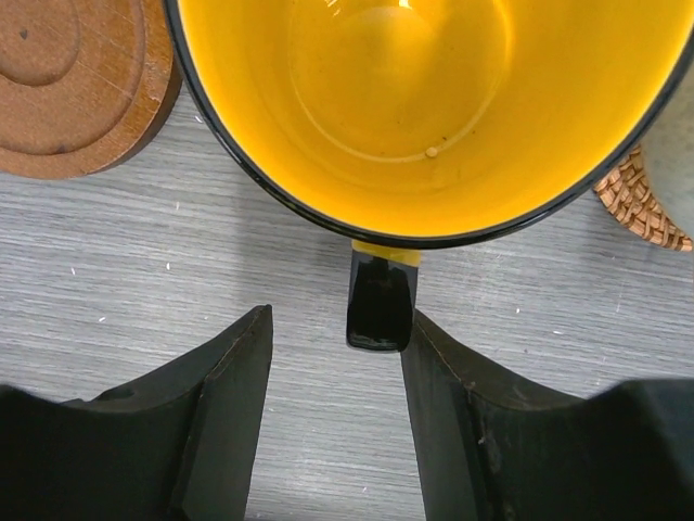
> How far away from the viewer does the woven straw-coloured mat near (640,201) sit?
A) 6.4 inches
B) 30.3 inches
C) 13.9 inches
A)
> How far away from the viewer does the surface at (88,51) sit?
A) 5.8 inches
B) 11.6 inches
A)
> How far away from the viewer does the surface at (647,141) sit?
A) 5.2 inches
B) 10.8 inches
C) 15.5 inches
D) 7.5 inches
A)
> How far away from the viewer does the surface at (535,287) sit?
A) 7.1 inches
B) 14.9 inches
A)
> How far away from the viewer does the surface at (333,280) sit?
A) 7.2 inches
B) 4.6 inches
A)
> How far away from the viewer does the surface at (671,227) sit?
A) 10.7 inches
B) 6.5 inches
B)
